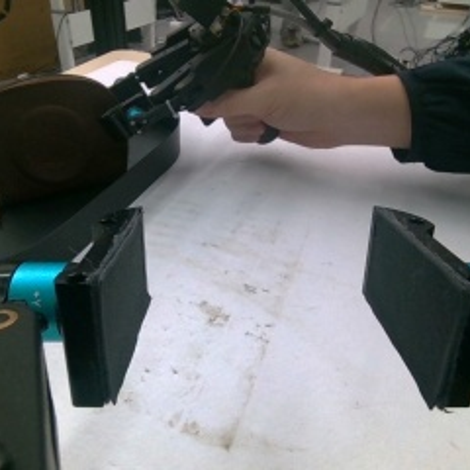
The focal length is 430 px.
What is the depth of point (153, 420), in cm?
19.9
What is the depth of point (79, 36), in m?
2.120
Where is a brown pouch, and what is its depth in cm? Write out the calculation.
Pixel: (47, 151)
Edge pixels: (37, 77), (58, 193)
Apparent span = sqrt((58 - 37)^2 + (193 - 77)^2) = 118 px
Physical span: about 8.5 cm
Distance = focal length * physical span / apparent span = 430 * 8.5 / 118 = 31.0 cm
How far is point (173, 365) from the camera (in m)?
0.223
